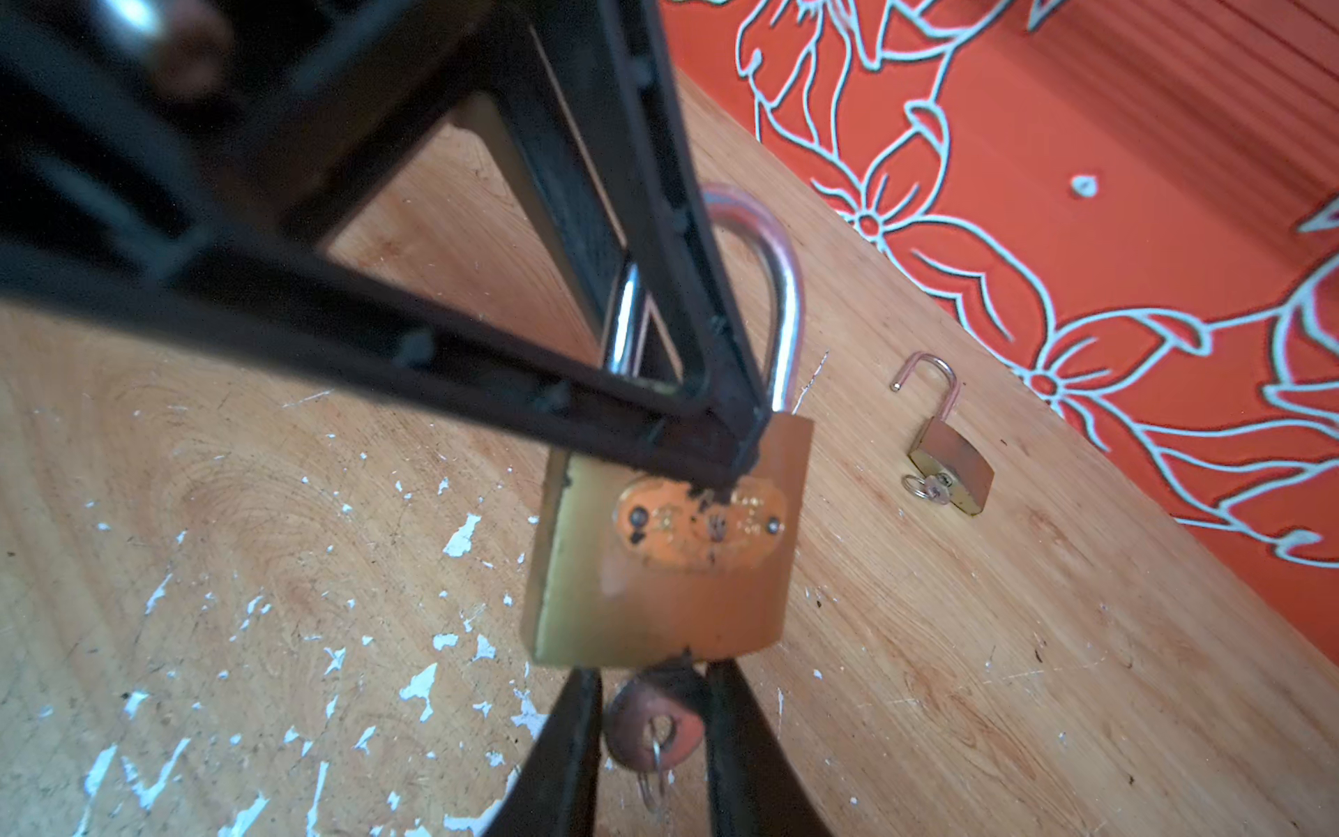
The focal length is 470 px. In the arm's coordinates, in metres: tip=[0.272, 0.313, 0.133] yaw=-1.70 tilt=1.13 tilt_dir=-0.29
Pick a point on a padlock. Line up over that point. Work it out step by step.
Padlock: pixel (657, 562)
Where the gripper would land: (648, 672)
Gap right in the picture ≈ -0.010 m
Gap up in the picture ≈ 0.008 m
Picture right, in the arm's axes = (cos(yaw), sin(yaw)) = (cos(-1.70), sin(-1.70)) = (-0.129, -0.992)
Picture up, in the arm's axes = (-sin(yaw), cos(yaw)) = (0.992, -0.129)
Move = gap right * picture right + gap up * picture up = -0.010 * (-0.129, -0.992) + 0.008 * (0.992, -0.129) = (0.009, 0.009) m
Goal = tip + move = (0.272, 0.313) + (0.009, 0.009) = (0.281, 0.322) m
Distance to move = sqrt(0.009^2 + 0.009^2) = 0.013 m
Lined up already (within 0.02 m)? 0.013 < 0.02, so yes
